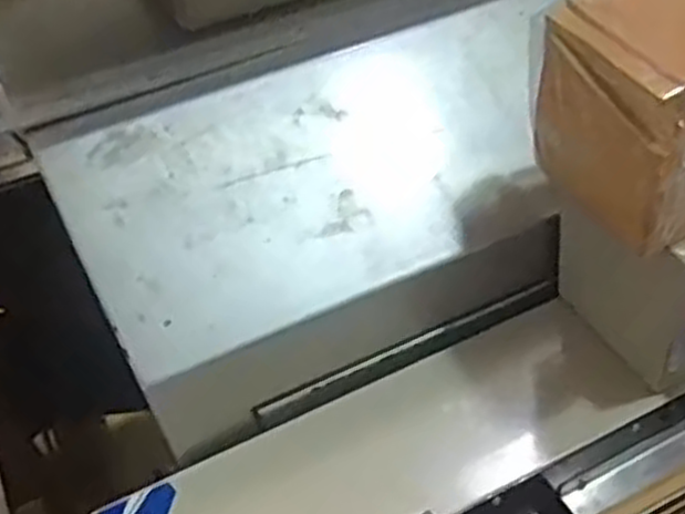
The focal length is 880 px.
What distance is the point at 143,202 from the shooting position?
645 mm

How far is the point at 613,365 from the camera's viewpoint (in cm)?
66.6

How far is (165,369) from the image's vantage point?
614 mm

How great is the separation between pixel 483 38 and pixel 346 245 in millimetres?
209

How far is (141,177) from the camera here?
0.649 metres

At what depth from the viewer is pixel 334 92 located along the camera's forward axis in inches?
27.32

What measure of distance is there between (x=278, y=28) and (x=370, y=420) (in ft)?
1.201

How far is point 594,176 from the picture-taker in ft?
1.817

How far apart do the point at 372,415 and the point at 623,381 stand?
0.209 m

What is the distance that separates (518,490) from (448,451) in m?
0.082

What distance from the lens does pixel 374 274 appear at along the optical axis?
0.653 metres

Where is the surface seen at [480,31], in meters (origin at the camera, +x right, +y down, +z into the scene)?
(0.113, -0.175, 0.726)

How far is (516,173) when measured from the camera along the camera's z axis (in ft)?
2.271

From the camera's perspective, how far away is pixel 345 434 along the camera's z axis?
74.6cm

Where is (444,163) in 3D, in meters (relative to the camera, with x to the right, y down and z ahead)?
(0.080, -0.069, 0.689)

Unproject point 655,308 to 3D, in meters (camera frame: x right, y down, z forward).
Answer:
(0.251, 0.041, 0.682)
